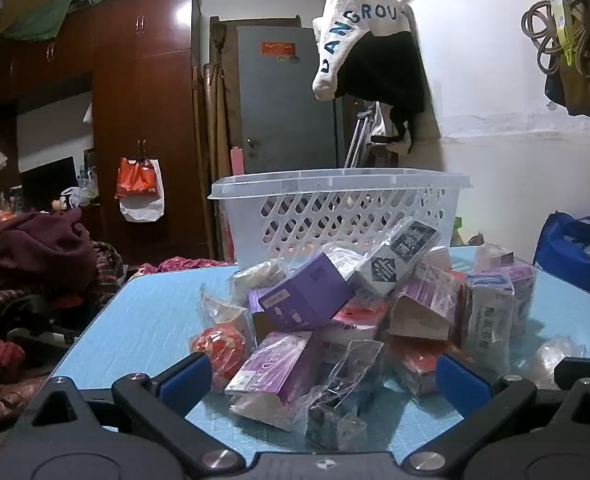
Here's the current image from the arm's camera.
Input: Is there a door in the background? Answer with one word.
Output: Yes
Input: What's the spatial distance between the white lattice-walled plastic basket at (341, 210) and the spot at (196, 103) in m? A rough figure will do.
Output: 2.3 metres
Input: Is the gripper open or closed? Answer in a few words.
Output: It is open.
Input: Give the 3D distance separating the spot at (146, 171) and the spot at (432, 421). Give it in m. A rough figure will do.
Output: 2.4 metres
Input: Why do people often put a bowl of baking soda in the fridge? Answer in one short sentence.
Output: It helps absorb unpleasant smells.
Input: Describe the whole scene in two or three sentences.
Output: A pile of small boxes and clear plastic packets sits on a light blue table in front of a white plastic basket with holes in its sides. Behind it are a grey door, tall dark brown cabinets and a white wall with things hanging up. Dark fabric is heaped on the left, and a black gripper with blue pads reaches in from the bottom.
